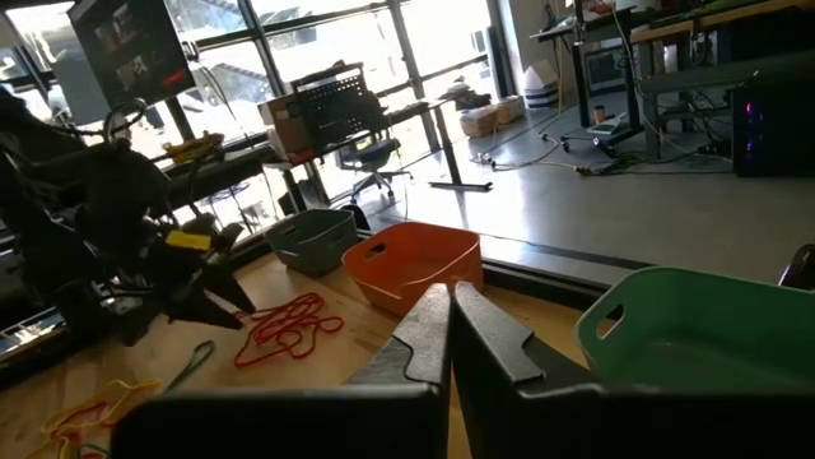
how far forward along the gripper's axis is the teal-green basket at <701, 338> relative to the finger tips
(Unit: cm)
13.9cm

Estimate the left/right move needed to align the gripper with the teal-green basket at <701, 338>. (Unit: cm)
18.3cm to the right

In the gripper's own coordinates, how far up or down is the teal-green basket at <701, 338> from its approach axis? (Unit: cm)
11.1cm down

